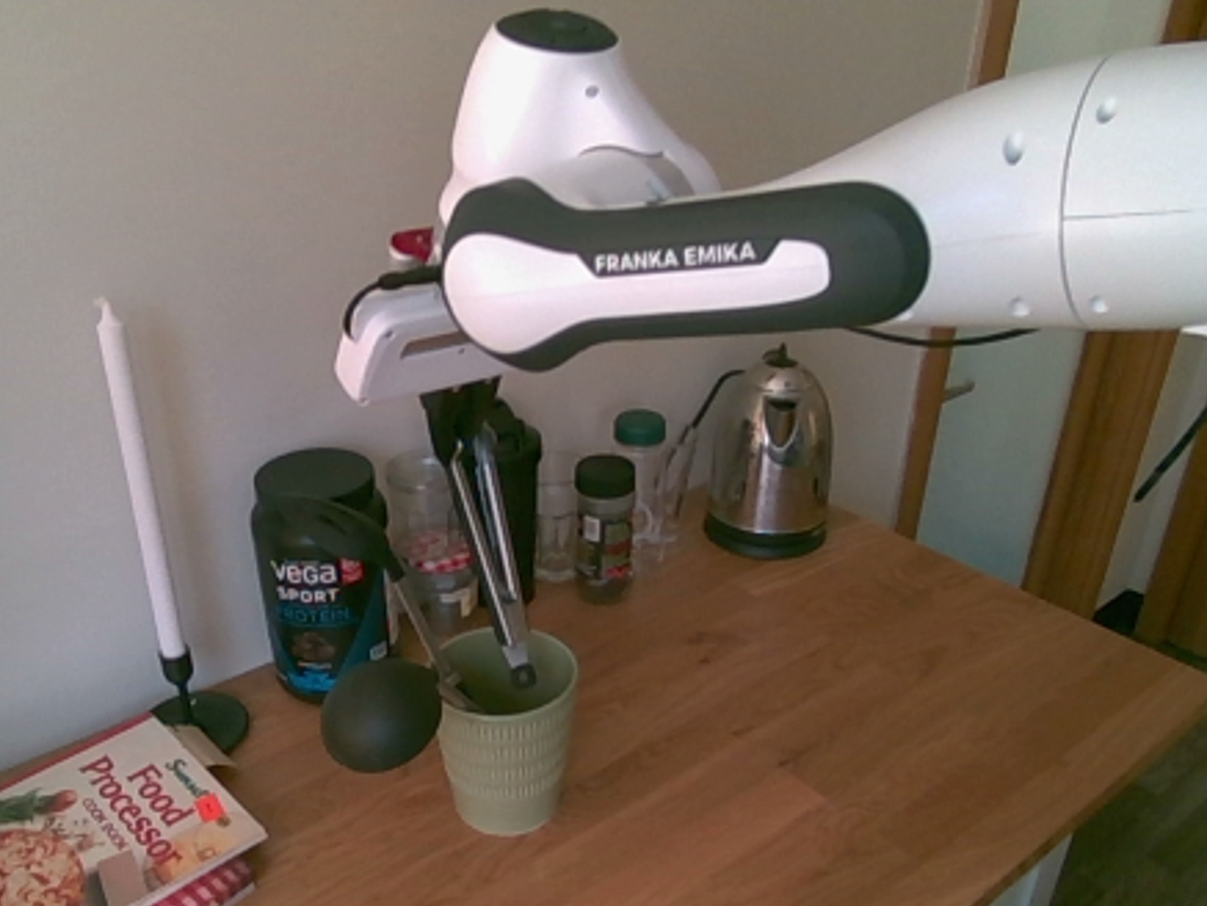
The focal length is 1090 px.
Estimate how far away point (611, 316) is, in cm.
53.3
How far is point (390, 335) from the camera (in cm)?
70.9
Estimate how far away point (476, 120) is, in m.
0.625
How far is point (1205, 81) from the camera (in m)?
0.392
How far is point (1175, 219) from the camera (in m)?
0.396
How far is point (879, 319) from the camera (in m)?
0.475
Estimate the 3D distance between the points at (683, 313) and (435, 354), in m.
0.271
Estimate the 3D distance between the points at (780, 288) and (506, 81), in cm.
22.3
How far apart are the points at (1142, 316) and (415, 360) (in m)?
0.443
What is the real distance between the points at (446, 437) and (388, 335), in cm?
14.6
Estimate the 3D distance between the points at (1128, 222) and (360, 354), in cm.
45.2
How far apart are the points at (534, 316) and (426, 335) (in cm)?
19.2
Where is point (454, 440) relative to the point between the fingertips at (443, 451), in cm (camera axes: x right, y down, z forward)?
1.0, -0.7, -2.0
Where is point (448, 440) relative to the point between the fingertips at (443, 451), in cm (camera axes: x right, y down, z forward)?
0.6, -0.6, -2.8
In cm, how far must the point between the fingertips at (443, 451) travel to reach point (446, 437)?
3.4
